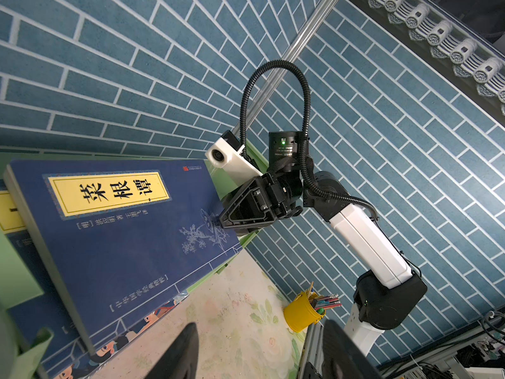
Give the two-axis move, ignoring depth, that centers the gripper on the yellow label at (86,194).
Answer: Left: 14.1 cm / up: 1.9 cm.
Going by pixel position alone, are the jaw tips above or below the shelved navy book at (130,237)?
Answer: Below.
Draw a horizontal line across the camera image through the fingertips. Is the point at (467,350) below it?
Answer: Yes.
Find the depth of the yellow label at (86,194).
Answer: 17.5 cm.
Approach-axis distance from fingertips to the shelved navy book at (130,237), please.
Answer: 9.9 cm.
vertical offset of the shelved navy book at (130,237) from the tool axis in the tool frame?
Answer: Down: 2.0 cm.
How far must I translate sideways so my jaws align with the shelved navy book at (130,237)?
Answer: Left: 11.4 cm.
